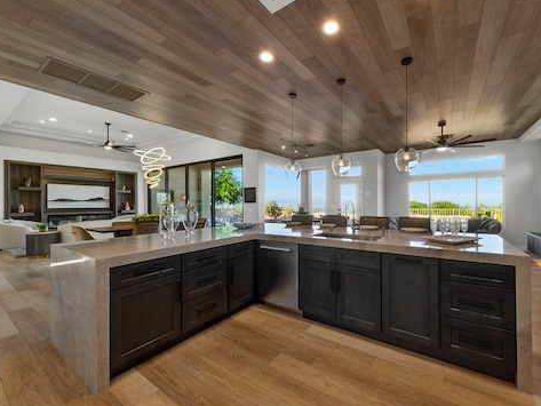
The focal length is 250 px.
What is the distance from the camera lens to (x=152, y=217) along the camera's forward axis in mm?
5197

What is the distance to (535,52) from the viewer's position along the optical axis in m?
2.26

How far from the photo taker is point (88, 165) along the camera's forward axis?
32.8 ft

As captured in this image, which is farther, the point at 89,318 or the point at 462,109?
the point at 462,109

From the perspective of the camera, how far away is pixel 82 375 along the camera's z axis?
77.1 inches

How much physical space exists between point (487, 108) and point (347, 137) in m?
2.79

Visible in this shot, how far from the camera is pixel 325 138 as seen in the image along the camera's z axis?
5.99 meters

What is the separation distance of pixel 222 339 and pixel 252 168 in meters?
5.64

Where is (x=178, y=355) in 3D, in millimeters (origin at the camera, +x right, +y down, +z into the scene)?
(-733, 1286, 2203)

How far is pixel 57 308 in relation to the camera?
2387mm

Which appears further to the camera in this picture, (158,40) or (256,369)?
(158,40)

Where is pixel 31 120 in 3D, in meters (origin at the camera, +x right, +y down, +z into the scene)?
(-6.00, -2.10, 7.45)

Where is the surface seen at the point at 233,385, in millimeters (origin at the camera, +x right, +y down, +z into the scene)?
(-230, 1283, 1767)

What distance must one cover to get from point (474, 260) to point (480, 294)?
25cm

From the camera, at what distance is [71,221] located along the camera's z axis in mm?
9679

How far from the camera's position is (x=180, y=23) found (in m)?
2.28

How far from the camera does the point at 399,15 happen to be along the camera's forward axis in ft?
6.46

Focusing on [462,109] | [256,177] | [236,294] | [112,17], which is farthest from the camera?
[256,177]

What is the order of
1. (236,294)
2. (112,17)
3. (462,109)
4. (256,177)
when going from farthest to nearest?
(256,177) > (462,109) > (236,294) > (112,17)

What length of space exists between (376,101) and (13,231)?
894 cm

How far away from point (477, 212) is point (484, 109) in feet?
12.6

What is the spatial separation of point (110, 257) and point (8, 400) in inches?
41.1

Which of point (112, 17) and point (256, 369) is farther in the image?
point (112, 17)
